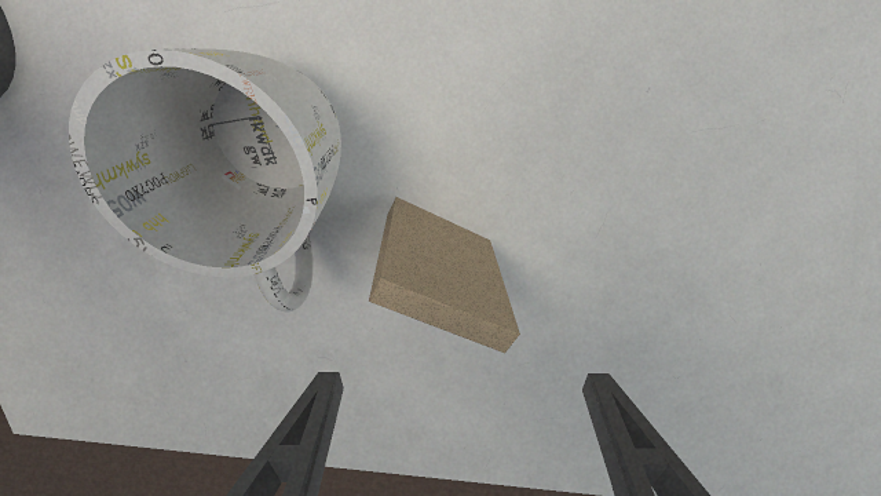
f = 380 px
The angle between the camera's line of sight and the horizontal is 61°.
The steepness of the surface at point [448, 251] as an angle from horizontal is 90°.
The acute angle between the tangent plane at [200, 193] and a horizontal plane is 85°.
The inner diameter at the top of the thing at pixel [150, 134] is 7.7 cm.
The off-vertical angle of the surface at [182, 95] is 6°.
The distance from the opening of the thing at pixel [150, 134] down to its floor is 7.9 cm.
